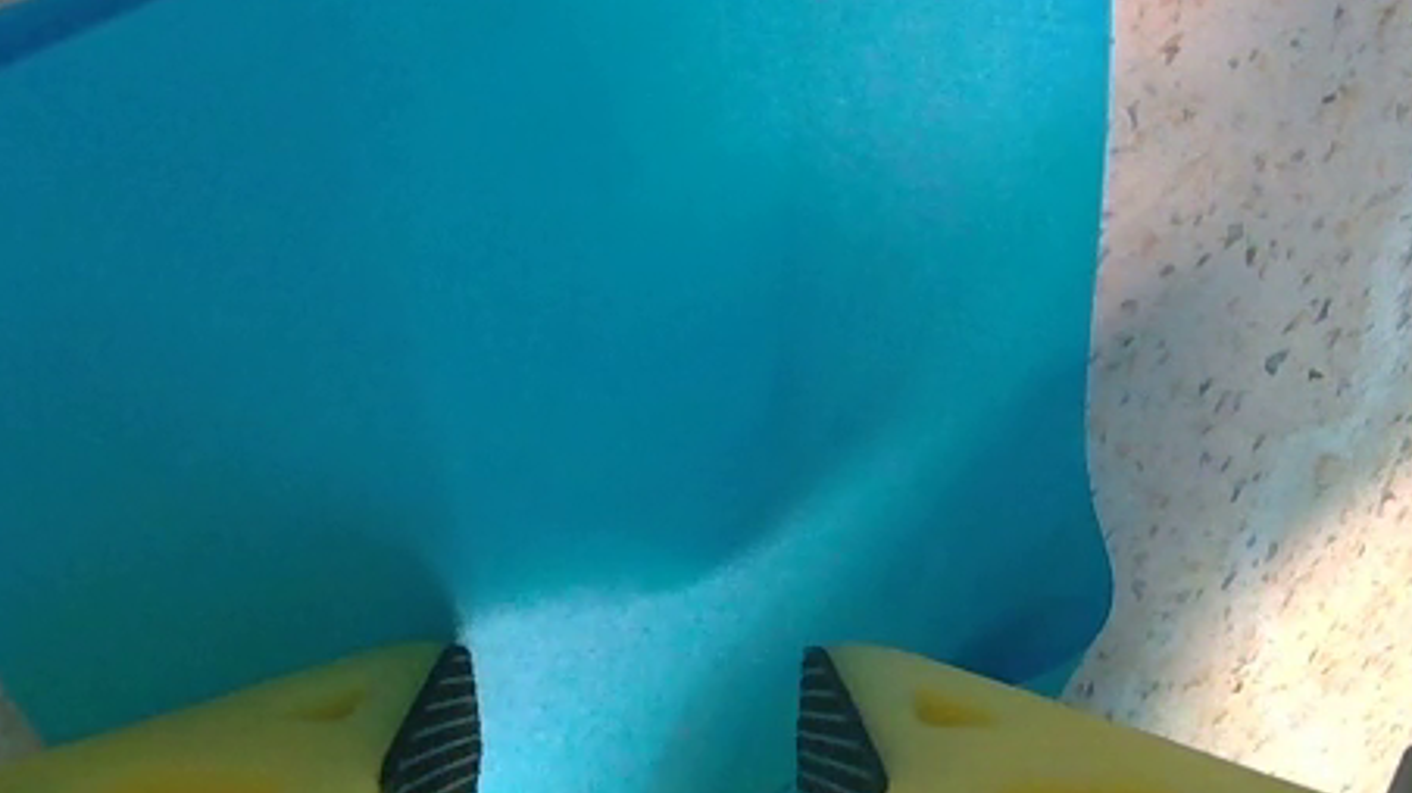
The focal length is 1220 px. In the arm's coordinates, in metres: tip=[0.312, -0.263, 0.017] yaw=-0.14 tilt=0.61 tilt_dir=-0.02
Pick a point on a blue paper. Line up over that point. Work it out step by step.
Blue paper: at (541, 251)
Spot straight below the gripper: (582, 644)
Error right in the picture ≈ -0.003 m
Error up in the picture ≈ 0.035 m
Picture right, in the arm's axes = (cos(yaw), sin(yaw)) = (cos(-0.14), sin(-0.14)) = (0.990, -0.140)
Picture up, in the arm's axes = (-sin(yaw), cos(yaw)) = (0.140, 0.990)
Move = error right × picture right + error up × picture up = -0.003 × (0.990, -0.140) + 0.035 × (0.140, 0.990) = (0.002, 0.035) m
Goal = tip + move = (0.312, -0.263) + (0.002, 0.035) = (0.314, -0.228) m
Length of the move = √(0.002² + 0.035²) = 0.035 m
Lined up before the move (within 0.02 m)? 0.035 ≥ 0.02, so no
